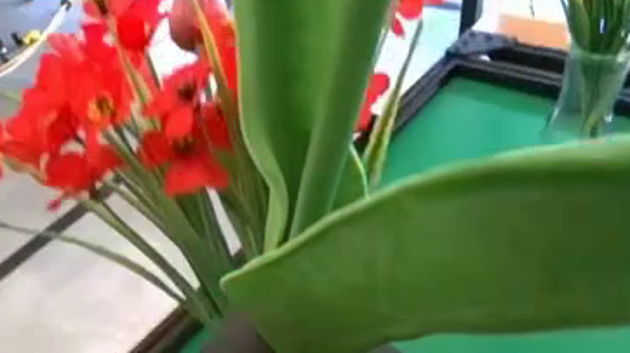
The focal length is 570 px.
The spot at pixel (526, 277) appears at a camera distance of 0.06 metres.
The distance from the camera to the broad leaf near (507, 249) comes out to 0.06 metres.
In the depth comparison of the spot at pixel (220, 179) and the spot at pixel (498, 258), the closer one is the spot at pixel (498, 258).
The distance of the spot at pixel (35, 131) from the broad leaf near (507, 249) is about 0.19 metres.
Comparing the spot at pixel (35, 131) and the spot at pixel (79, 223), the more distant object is the spot at pixel (79, 223).
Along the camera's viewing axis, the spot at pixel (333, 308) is 0.07 metres out.
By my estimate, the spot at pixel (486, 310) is 0.07 metres from the camera.
